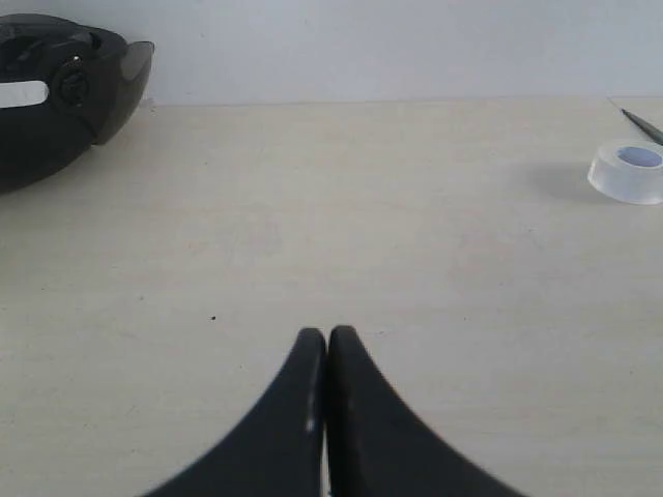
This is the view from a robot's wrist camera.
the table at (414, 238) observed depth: 43.4 cm
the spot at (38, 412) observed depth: 30.2 cm
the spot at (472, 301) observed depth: 37.2 cm
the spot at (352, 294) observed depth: 37.9 cm
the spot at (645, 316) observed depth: 35.8 cm
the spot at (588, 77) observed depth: 64.0 cm
